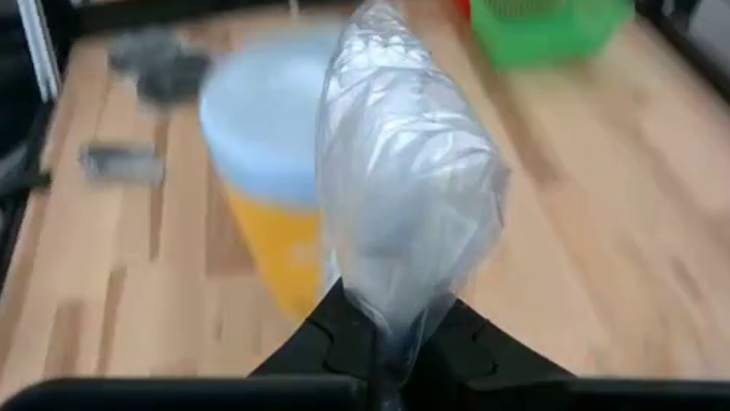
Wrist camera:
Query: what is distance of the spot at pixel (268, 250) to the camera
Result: 26.8 cm
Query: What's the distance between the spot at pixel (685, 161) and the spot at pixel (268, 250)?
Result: 42.1 cm
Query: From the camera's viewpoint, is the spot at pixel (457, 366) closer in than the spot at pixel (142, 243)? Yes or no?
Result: yes
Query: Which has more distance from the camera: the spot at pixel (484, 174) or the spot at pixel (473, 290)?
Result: the spot at pixel (473, 290)
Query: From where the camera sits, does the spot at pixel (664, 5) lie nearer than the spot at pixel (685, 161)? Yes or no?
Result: no
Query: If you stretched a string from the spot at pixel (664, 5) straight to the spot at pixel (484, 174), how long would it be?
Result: 65.5 cm
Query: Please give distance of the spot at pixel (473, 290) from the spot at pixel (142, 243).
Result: 30.1 cm
